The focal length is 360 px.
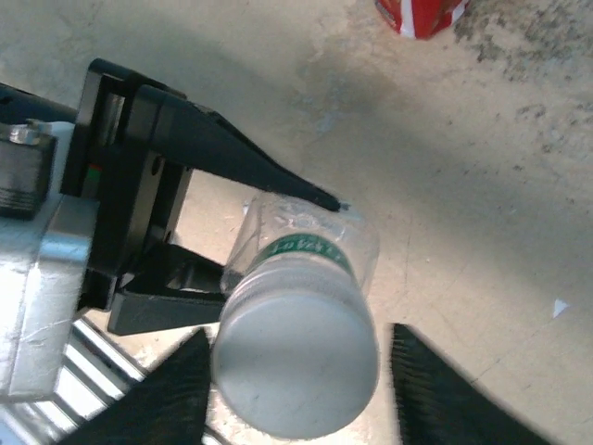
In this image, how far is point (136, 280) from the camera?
147 mm

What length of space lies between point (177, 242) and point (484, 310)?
25.2cm

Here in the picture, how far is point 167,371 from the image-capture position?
0.069m

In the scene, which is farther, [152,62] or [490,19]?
[152,62]

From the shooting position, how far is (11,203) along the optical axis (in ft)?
0.243

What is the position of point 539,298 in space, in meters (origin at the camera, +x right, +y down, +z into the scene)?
(0.180, 0.058, 0.266)

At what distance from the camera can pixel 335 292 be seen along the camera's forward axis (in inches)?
3.20

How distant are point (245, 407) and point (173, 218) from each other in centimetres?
12.7

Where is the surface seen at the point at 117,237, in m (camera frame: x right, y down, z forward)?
(-0.064, 0.006, 0.129)

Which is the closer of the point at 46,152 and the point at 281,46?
the point at 46,152

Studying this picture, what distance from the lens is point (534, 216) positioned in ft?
0.898

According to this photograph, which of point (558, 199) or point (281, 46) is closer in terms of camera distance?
point (558, 199)

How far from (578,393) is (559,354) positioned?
28 mm

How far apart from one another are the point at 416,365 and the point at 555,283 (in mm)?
259

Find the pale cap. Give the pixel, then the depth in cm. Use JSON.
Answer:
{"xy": [295, 366], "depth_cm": 8.0}

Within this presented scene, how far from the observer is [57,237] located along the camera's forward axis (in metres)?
0.074

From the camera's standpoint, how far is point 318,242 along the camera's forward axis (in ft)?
0.377

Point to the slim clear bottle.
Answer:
(301, 245)

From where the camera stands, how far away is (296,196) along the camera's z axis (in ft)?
0.478
